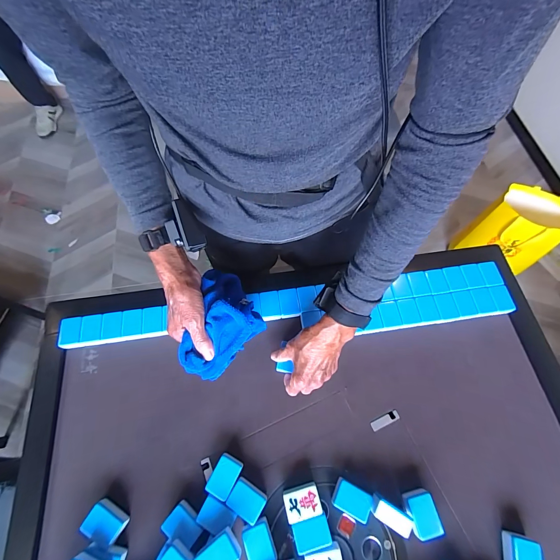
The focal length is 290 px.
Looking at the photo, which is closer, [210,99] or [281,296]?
[210,99]

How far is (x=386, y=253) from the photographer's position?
1.111 feet

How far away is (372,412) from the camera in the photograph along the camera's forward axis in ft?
1.673

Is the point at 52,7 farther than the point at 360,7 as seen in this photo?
Yes

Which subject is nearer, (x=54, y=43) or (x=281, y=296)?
(x=54, y=43)

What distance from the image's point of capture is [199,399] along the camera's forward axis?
0.522 metres

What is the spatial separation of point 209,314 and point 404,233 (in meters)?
0.276

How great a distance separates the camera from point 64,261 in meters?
1.587

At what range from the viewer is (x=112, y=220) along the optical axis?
1675 millimetres

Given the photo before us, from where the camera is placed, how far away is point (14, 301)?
137.7 cm

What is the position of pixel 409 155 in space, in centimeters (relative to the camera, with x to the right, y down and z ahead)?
(13.0, -12.5, 29.0)

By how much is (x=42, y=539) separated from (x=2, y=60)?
8.147 ft

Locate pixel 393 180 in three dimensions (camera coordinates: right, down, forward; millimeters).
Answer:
(129, -113, 327)

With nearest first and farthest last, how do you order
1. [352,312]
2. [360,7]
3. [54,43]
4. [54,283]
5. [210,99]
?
[360,7]
[210,99]
[54,43]
[352,312]
[54,283]

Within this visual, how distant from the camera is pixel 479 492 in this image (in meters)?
0.472

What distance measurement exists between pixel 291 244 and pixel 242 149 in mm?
231

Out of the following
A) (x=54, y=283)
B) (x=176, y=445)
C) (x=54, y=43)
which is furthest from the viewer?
(x=54, y=283)

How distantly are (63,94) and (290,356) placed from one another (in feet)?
8.803

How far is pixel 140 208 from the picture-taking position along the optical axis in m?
0.377

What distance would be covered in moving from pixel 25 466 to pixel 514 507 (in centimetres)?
79.1

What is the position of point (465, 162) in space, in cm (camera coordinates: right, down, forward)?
(17.1, -10.8, 26.5)

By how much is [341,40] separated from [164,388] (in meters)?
0.555

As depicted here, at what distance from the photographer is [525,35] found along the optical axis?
0.596ft
